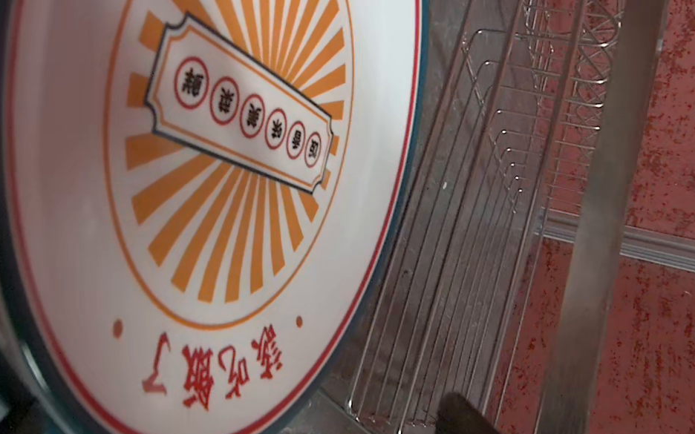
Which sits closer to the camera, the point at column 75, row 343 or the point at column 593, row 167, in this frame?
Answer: point at column 75, row 343
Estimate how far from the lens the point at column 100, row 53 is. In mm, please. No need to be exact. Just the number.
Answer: 85
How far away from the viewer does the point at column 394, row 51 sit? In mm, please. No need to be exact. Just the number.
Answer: 204
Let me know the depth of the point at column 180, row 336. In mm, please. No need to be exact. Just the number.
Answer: 123
